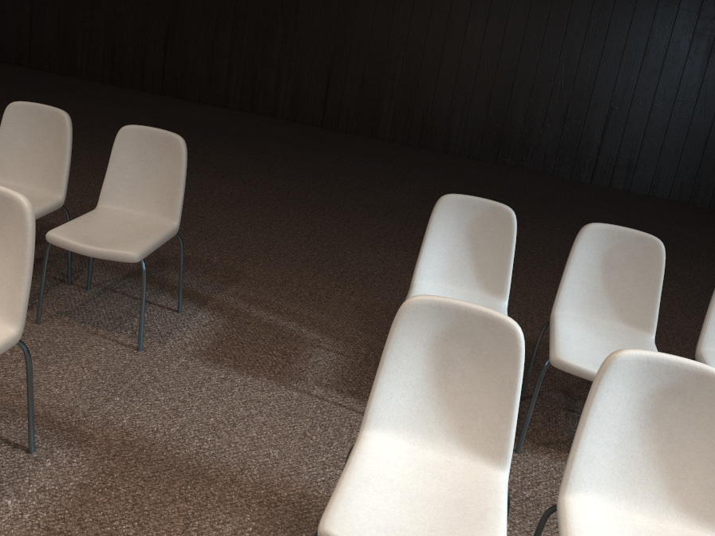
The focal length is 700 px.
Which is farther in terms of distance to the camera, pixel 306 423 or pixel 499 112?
pixel 499 112

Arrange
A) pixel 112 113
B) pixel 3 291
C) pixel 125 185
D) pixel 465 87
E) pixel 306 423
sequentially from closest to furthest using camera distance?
pixel 3 291
pixel 306 423
pixel 125 185
pixel 112 113
pixel 465 87

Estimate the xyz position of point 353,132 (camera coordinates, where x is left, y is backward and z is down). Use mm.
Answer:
(43, -8301, -1635)

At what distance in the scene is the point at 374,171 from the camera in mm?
6824

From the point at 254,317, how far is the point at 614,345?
1.74 meters

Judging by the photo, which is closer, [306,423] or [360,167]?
[306,423]

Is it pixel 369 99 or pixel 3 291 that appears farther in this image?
pixel 369 99

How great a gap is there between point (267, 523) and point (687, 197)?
6.83 metres

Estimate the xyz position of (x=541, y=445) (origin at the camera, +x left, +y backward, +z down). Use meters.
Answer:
(-0.77, -3.06, 0.73)

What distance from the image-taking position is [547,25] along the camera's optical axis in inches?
292

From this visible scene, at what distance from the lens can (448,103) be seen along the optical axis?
7.94 meters

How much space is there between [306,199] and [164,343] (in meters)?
2.57

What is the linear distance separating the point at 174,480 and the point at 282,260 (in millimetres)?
2060

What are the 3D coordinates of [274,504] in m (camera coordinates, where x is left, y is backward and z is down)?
(0.28, -2.49, 0.79)

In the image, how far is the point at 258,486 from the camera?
2.55 meters

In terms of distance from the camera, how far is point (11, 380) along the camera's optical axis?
2.85 metres

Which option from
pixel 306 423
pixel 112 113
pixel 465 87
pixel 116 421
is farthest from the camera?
pixel 465 87

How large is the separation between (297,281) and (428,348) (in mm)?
2144

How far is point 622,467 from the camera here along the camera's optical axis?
2018 mm

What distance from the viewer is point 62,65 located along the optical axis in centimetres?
882

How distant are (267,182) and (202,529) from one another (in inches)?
154

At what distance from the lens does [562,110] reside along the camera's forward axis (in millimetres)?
7701

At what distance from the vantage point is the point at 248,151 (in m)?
6.78
